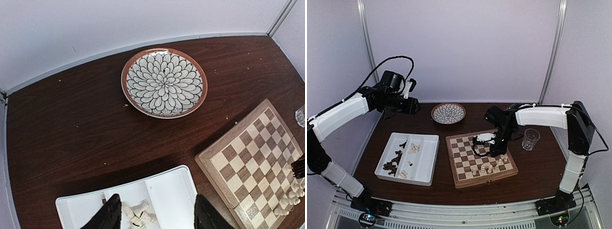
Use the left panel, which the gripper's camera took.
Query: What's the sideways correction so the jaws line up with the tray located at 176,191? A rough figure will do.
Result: My estimate is 4 centimetres right.
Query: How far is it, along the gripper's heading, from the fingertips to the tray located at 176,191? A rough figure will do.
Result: Looks like 15 centimetres.
